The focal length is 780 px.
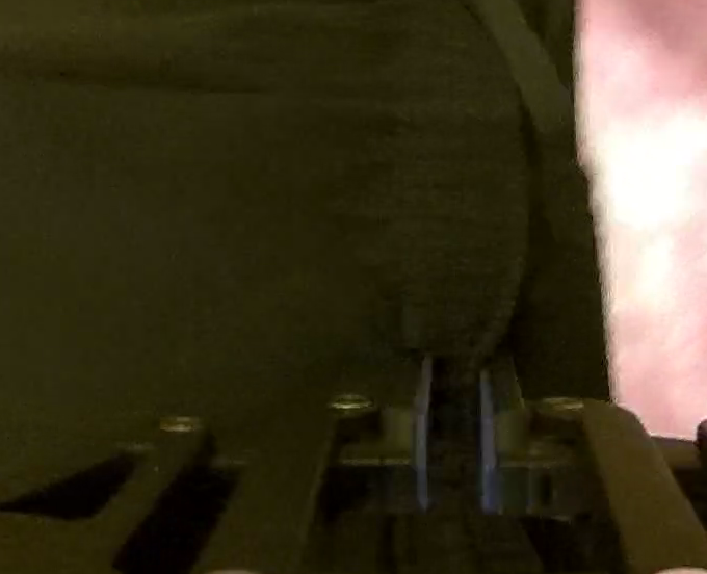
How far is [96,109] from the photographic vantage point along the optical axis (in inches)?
8.01

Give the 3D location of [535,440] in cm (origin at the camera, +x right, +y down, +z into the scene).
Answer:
(2.5, 2.2, 10.5)

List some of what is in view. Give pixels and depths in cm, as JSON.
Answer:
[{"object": "black garment", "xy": [82, 58], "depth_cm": 20.4}]

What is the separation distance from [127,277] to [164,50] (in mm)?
64

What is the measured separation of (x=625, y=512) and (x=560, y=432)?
30 mm

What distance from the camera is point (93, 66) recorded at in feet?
0.671

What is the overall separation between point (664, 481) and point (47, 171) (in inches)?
6.93

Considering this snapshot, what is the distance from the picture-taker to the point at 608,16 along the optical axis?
253 millimetres

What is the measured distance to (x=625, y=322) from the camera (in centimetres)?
21.2

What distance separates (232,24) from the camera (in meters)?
0.210

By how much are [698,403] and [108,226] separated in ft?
0.548

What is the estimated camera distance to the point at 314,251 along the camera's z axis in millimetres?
195

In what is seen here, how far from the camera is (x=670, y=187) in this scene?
0.228 meters

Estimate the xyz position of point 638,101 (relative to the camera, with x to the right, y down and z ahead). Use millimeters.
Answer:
(94, -61, 240)

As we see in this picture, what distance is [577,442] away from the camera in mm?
97
